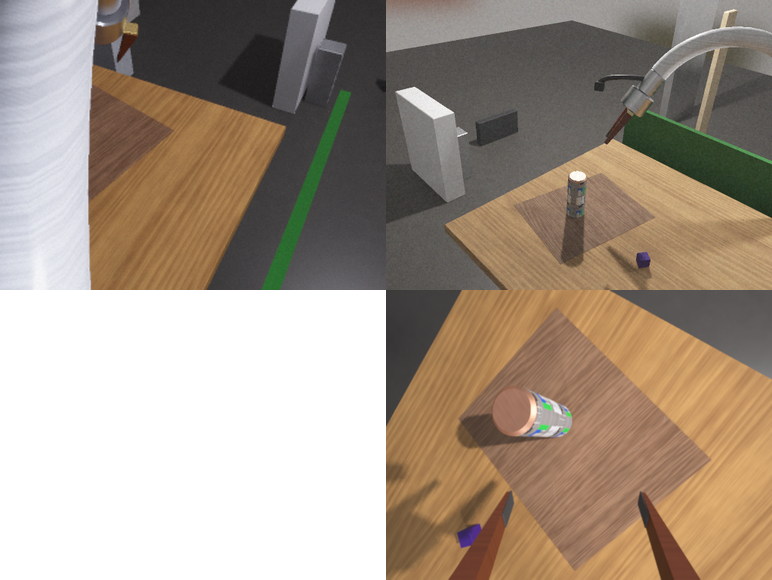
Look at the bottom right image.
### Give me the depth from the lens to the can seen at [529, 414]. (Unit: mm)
223

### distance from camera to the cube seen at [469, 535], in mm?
368

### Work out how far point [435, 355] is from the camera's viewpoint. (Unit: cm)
42.7

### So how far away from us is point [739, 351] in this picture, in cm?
102.4

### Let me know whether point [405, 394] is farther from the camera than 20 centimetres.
yes

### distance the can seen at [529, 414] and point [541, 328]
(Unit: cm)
21.3

